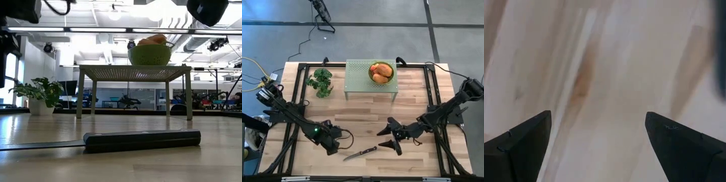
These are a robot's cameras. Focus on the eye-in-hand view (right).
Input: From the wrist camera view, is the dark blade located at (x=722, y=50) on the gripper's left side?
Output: Nope
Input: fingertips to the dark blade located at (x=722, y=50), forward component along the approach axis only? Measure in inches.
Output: About 2.8 in
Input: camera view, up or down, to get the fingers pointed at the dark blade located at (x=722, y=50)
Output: Up
